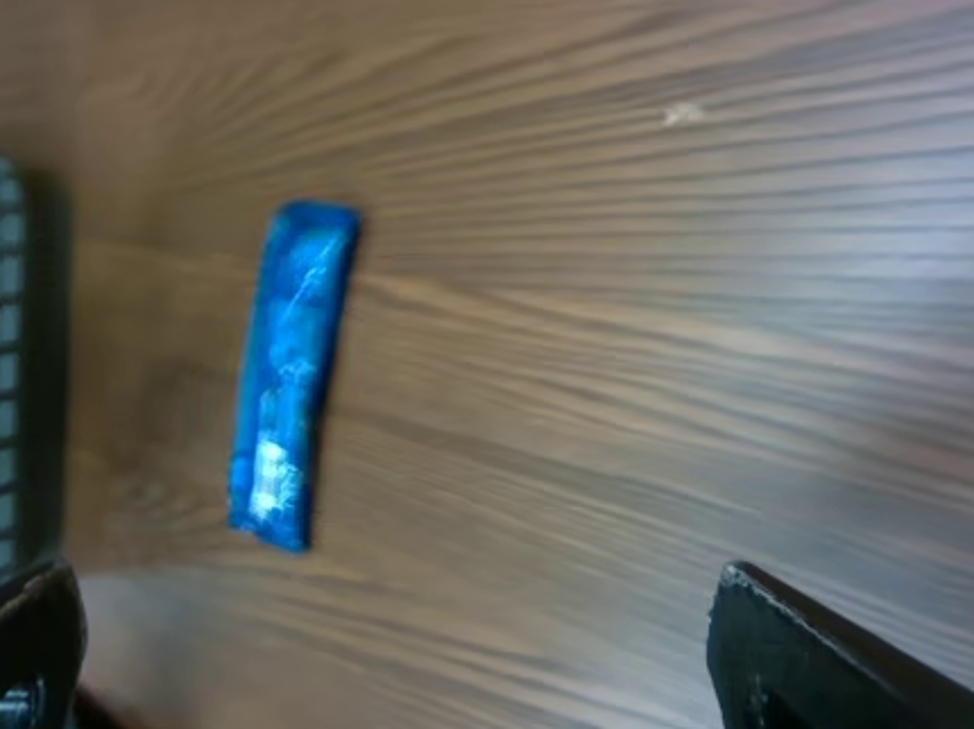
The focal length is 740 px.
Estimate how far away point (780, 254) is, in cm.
27.1
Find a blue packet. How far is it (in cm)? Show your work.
Location: (315, 229)
Edges: (262, 536), (315, 203)
Apparent size = sqrt((315 - 262)^2 + (536 - 203)^2) = 337 px
Actual size: about 19.1 cm
Depth = focal length * actual size / apparent size = 740 * 19.1 / 337 = 41.9 cm
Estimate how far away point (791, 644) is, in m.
0.07
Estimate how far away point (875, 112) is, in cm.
25.2
